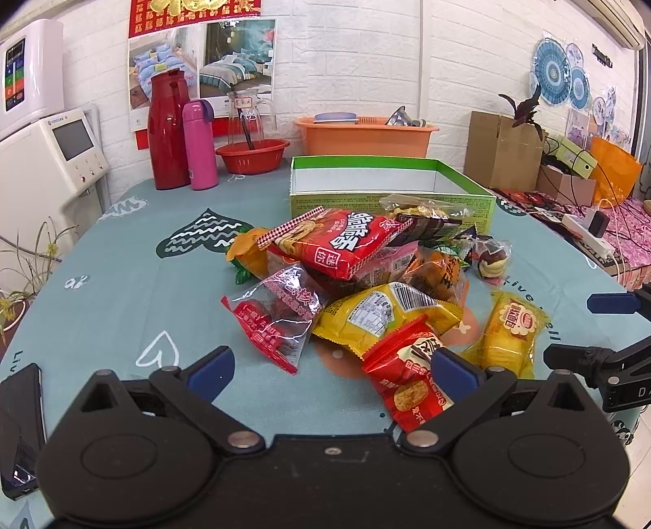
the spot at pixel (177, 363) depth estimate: 218 millimeters
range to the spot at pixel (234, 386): 205 millimeters
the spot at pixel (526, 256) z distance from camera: 360 millimeters
